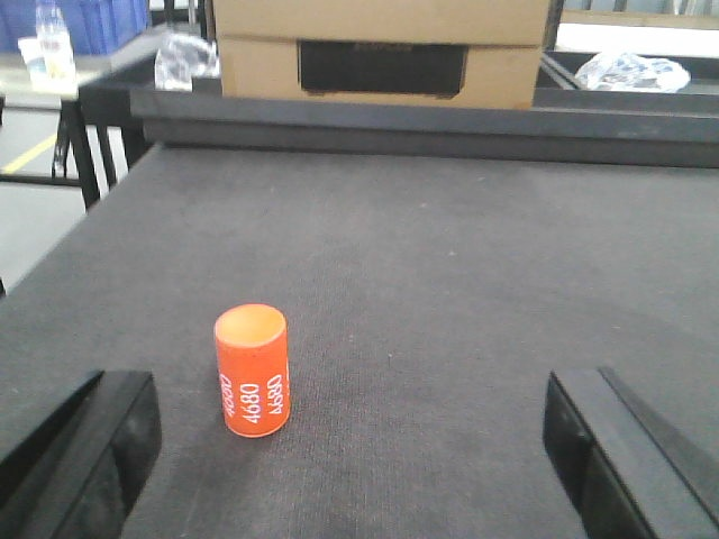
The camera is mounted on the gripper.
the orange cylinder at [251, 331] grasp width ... 4.4 cm
